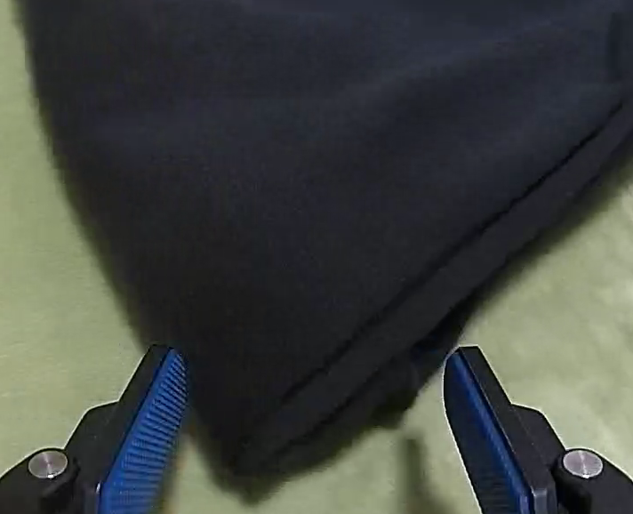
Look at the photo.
From the viewpoint, the black pants located at x=324, y=134 is farther than the surface at x=289, y=375 by approximately 0.026 metres.
Looking at the surface at x=229, y=293 and the surface at x=581, y=508, the one further back is the surface at x=229, y=293.
The distance of the surface at x=194, y=116 from the black pants located at x=324, y=134 is about 0.038 metres.
The estimated depth of the surface at x=194, y=116 from the camera is 0.152 metres.
Measured from the camera, the surface at x=392, y=414 is 0.152 metres away.
The camera sees the surface at x=313, y=101 at a depth of 0.156 metres.
From the lens, the surface at x=188, y=242 is about 0.137 metres away.
